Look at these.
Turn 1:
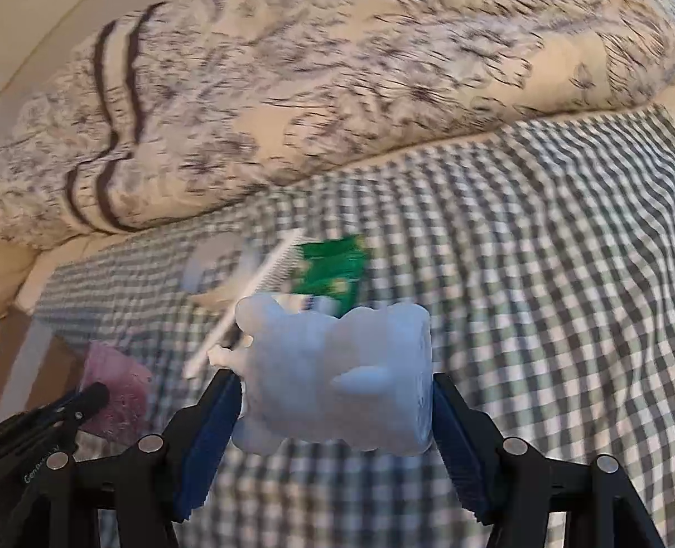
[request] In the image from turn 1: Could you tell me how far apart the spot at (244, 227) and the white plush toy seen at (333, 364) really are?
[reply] 317 mm.
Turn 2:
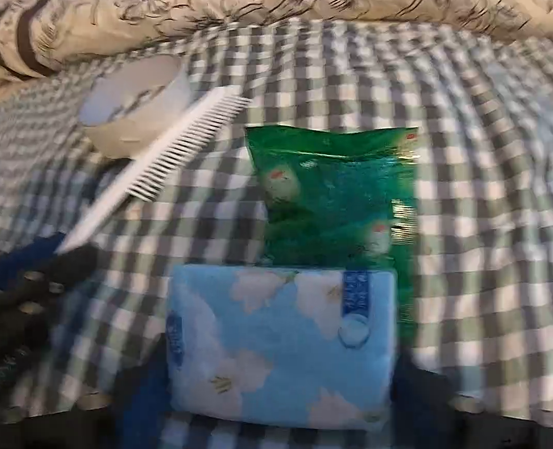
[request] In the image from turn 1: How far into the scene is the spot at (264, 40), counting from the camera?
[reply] 487 mm.
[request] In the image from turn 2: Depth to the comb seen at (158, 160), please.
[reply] 175 mm.
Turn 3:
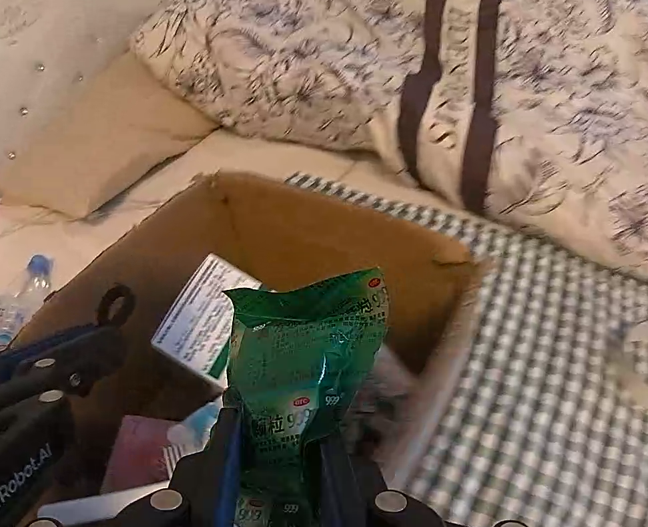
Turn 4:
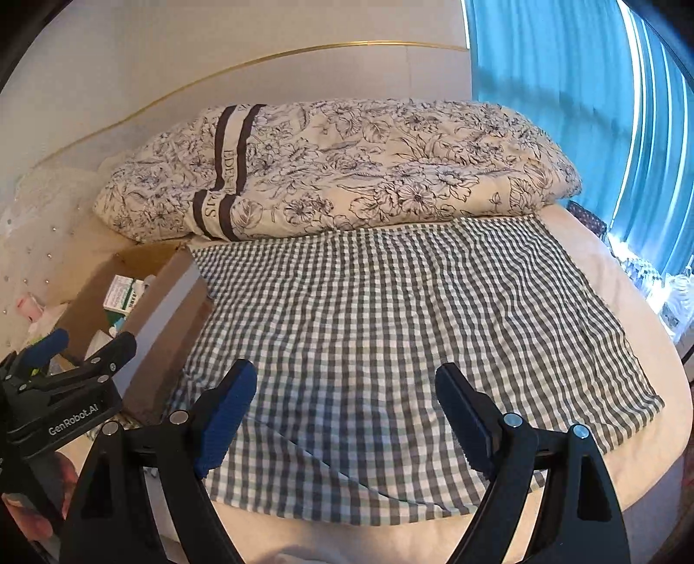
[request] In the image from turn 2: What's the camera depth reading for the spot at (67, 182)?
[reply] 184 mm.
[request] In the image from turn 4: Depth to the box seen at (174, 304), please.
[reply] 345 mm.
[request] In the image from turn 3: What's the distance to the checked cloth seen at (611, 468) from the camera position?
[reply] 241 mm.
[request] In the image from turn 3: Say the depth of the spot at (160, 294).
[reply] 305 mm.
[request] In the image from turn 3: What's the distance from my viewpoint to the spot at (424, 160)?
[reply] 474 mm.
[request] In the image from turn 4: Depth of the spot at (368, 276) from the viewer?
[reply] 487 mm.
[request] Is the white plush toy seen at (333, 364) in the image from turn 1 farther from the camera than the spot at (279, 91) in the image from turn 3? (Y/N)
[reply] N.
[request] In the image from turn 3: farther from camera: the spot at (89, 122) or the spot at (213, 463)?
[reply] The spot at (89, 122).
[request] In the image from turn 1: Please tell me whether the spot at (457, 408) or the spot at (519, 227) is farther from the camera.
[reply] The spot at (519, 227).
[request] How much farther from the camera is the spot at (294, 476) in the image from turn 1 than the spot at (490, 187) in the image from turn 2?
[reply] 69 mm.
